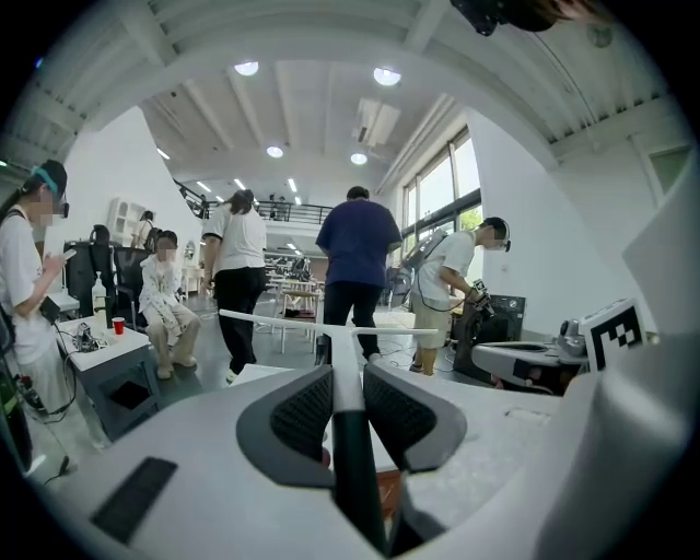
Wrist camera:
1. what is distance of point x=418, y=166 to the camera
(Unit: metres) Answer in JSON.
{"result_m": 4.06}
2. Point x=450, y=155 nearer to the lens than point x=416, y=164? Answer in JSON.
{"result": true}
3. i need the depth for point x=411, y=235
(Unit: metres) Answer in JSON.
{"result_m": 4.78}
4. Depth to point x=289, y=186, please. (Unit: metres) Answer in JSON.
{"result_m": 5.26}
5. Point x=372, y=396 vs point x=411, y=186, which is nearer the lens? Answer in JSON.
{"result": "point x=372, y=396"}
